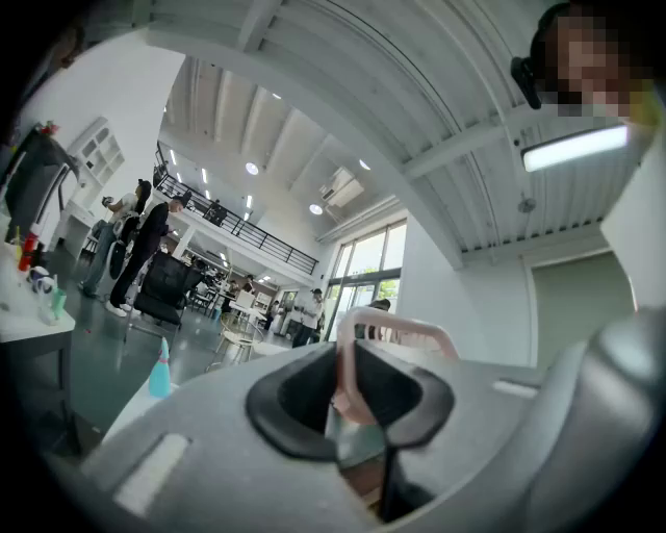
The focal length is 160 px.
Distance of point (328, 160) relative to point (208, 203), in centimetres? 481 cm
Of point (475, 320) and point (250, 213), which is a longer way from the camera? point (250, 213)
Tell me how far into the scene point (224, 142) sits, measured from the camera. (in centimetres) 447 cm
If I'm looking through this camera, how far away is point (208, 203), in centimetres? 484 cm
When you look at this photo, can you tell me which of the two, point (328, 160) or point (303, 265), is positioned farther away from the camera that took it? point (303, 265)
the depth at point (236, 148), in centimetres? 478 cm
